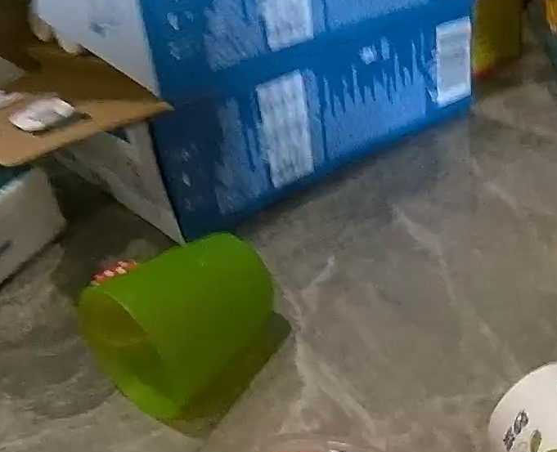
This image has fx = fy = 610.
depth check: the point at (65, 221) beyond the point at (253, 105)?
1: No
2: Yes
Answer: 2
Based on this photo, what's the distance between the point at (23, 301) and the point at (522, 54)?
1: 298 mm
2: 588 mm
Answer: 2
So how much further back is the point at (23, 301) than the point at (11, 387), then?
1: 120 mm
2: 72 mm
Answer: 2
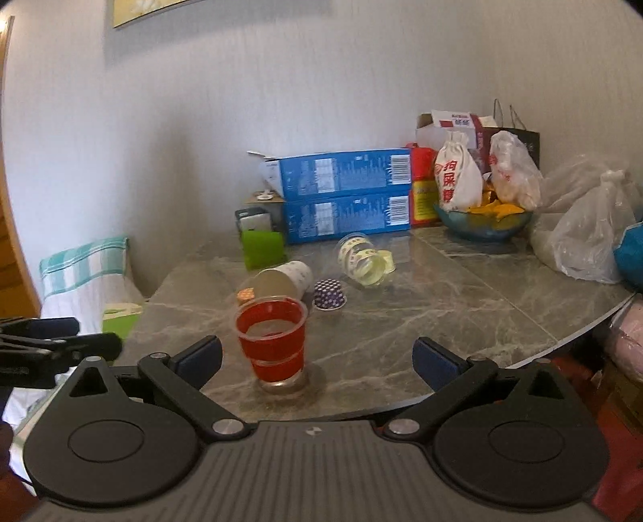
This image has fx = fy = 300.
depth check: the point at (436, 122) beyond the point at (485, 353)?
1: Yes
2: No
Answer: 1
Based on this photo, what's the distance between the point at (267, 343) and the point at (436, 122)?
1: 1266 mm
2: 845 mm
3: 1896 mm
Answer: 2
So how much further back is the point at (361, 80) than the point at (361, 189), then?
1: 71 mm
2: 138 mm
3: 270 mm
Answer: 2
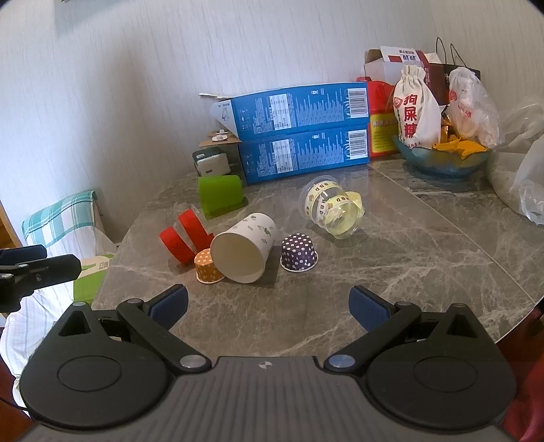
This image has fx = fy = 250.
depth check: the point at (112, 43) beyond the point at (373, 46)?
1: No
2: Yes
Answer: 1
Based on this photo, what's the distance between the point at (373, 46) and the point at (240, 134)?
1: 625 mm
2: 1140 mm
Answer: 1
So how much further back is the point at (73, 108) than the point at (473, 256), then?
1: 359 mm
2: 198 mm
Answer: 1
